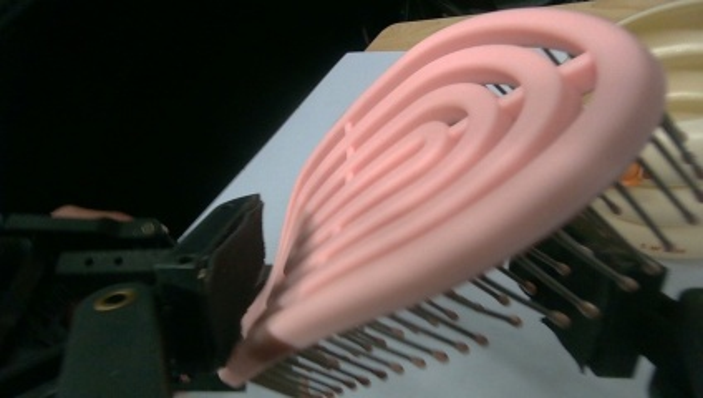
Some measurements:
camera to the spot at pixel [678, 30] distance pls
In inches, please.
6.9
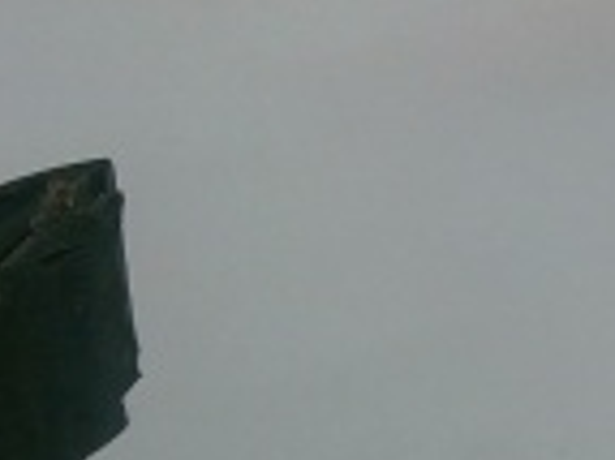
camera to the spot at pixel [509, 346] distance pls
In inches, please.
8.4
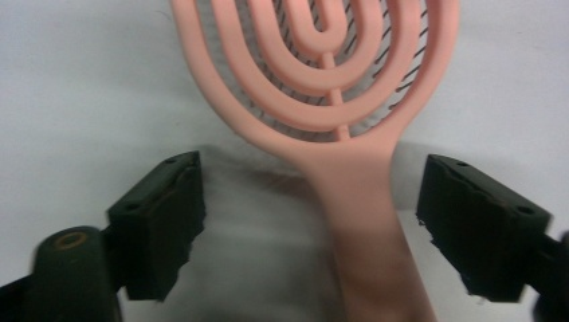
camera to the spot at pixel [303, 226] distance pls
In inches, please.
4.0
